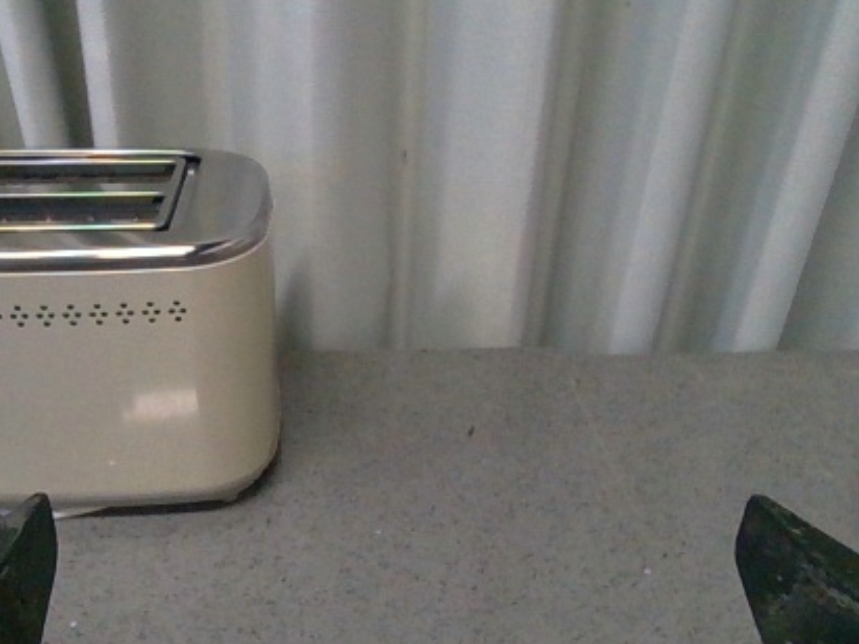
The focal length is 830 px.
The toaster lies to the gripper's left.
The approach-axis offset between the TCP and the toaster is 29 cm.
